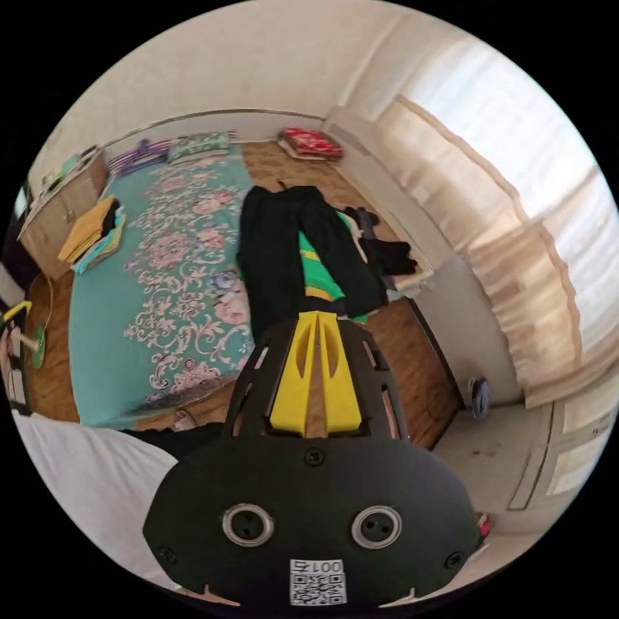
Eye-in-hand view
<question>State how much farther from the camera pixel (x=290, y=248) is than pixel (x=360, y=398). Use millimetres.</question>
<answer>711 mm</answer>
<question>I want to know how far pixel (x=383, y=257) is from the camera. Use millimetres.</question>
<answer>1002 mm</answer>
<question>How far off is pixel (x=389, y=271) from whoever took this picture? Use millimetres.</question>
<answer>985 mm</answer>
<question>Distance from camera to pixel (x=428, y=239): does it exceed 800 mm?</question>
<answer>yep</answer>
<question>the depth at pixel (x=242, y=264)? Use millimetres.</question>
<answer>678 mm</answer>
